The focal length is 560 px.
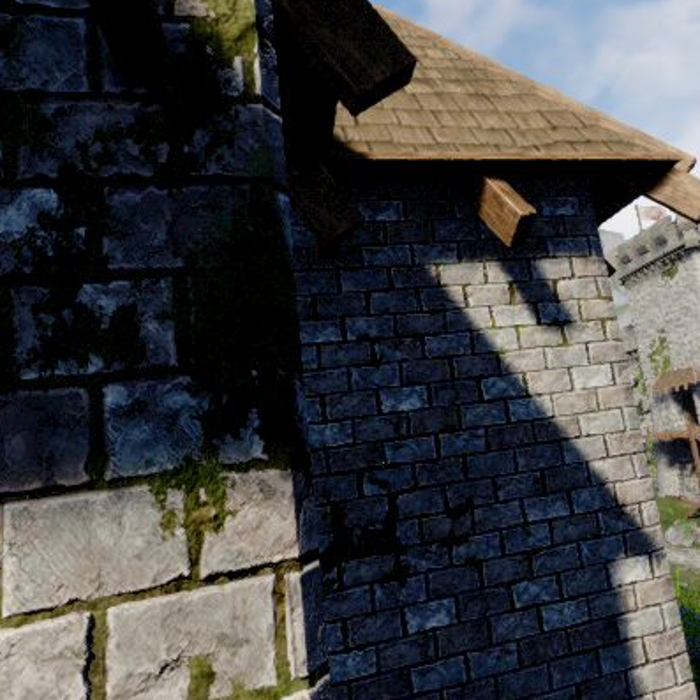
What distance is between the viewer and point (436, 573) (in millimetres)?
4032

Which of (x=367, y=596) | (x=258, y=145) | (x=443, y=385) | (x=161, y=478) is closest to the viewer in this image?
(x=161, y=478)

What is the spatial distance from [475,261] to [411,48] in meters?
2.61

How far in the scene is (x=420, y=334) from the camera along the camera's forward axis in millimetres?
4313

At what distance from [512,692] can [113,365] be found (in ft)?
13.2

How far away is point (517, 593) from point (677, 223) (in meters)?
45.4

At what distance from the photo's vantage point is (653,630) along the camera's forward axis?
4.10m

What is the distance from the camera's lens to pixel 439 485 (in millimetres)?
4137

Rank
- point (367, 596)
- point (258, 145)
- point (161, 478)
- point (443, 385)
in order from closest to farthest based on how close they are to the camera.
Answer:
1. point (161, 478)
2. point (258, 145)
3. point (367, 596)
4. point (443, 385)

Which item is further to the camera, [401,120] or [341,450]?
[401,120]

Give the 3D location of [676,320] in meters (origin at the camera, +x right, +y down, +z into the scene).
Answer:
(27.04, -2.49, 43.26)

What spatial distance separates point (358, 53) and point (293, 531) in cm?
173

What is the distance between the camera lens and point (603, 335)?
4.47m

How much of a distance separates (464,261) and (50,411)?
3.77 meters

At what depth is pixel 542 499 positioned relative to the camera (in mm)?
4189

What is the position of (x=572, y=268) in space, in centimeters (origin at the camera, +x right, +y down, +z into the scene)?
(190, -69, 454)

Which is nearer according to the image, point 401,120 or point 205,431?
point 205,431

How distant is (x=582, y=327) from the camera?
14.6ft

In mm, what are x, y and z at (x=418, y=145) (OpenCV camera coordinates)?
(535, -1567, 4181)

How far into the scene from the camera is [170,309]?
111 centimetres

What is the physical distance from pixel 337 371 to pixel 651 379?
5102 centimetres

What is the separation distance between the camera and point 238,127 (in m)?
1.19

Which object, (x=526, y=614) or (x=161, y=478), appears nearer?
(x=161, y=478)
